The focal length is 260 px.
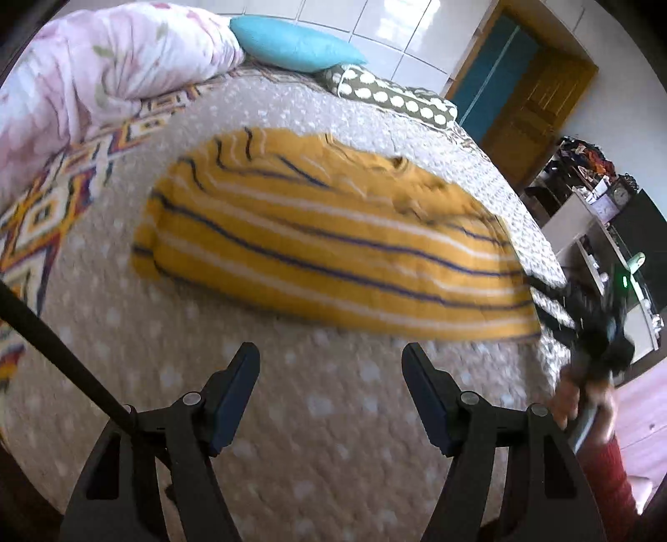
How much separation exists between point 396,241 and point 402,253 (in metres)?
0.01

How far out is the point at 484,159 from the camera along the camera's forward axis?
2.314 feet

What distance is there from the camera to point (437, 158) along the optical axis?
483 mm

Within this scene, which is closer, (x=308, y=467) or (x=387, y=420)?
(x=308, y=467)

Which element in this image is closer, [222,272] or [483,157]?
[222,272]

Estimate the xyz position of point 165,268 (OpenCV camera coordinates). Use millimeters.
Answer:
(-109, -7, 142)

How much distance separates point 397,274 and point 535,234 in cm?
52.1

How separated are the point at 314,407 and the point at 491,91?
11.891 feet

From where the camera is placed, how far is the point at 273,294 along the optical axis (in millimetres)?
163

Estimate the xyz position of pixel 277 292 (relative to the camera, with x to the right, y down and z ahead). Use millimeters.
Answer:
(-36, 8, 164)

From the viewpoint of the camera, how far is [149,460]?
0.167 ft

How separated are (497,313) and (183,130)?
46.8 cm

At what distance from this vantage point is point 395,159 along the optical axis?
0.37 metres

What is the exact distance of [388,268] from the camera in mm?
191

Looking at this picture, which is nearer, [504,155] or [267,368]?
[267,368]

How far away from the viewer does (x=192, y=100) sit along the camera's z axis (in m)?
0.36

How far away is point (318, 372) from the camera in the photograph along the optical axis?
164 mm
